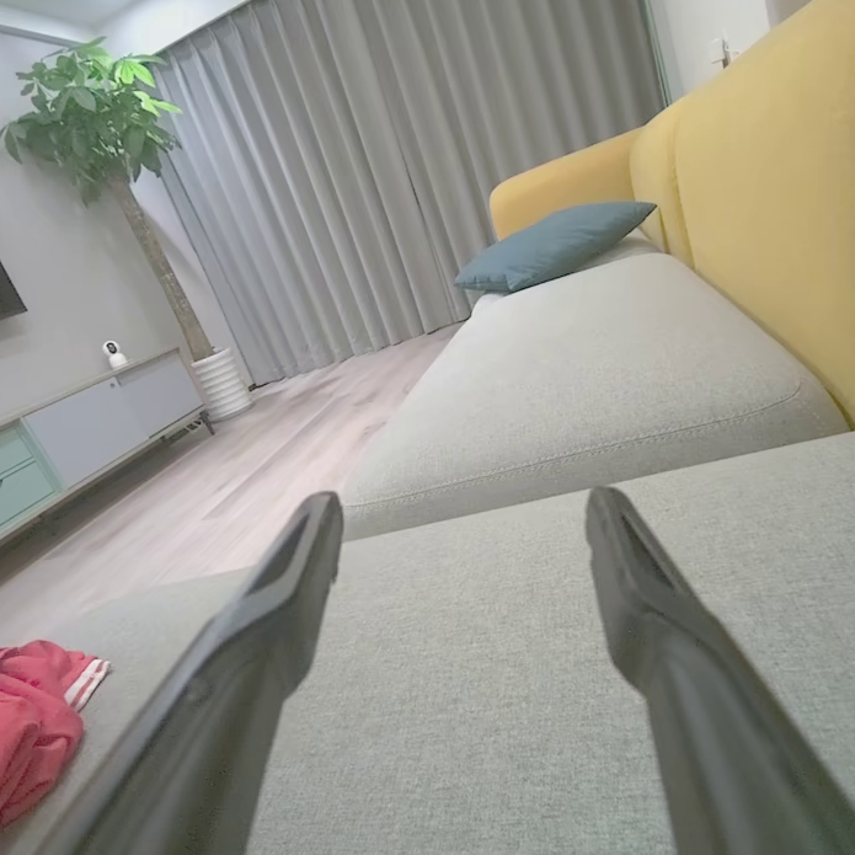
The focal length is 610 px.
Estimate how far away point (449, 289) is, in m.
3.781
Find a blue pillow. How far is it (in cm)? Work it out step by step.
Location: (539, 254)
Edge pixels: (471, 290), (642, 201)
Apparent size = √((642 - 471)² + (290 - 201)²) = 193 px
Actual size ≈ 53.0 cm
Depth = focal length × actual size / apparent size = 610 × 53.0 / 193 = 167.5 cm
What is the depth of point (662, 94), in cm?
315.3
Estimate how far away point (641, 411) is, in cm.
61.1
